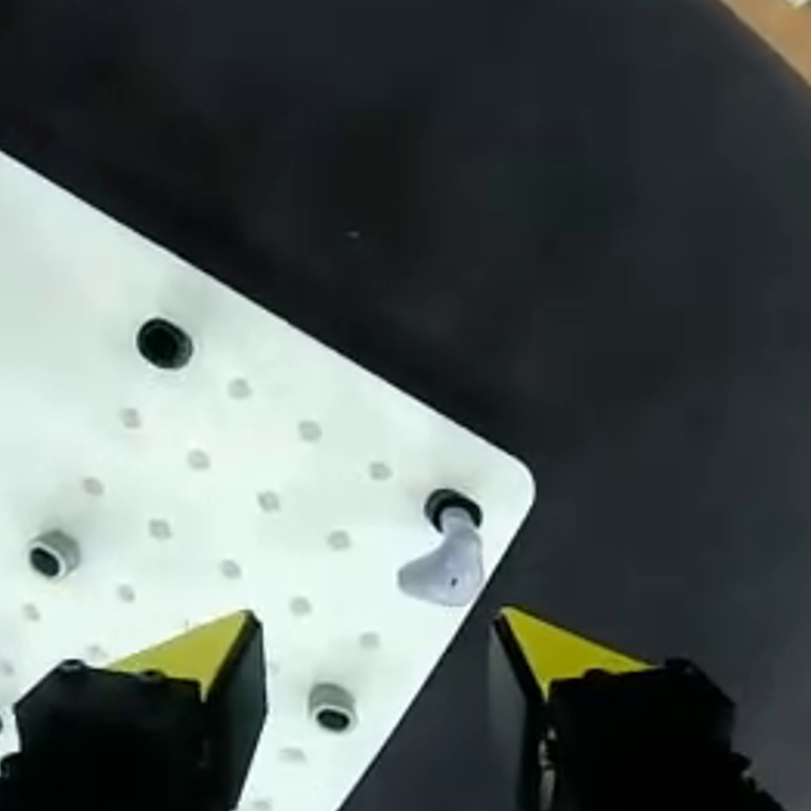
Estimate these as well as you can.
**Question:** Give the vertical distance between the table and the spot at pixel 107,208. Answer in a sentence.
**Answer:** It's 0.000 m up.

